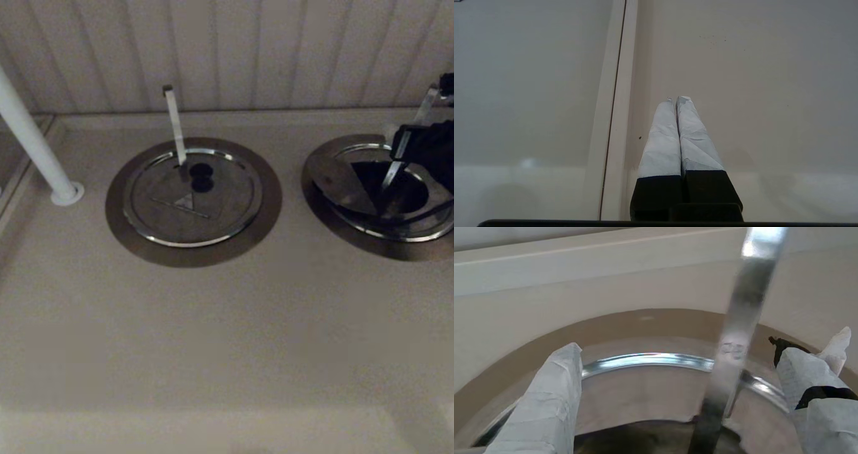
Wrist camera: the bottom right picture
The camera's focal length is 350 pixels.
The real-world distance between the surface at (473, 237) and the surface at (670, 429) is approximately 21.1 cm.
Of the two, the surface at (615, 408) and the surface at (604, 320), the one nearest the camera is the surface at (615, 408).
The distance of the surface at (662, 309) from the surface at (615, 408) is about 8.0 cm.
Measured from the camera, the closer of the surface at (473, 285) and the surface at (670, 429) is the surface at (670, 429).
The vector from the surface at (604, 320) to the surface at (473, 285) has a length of 11.5 cm.
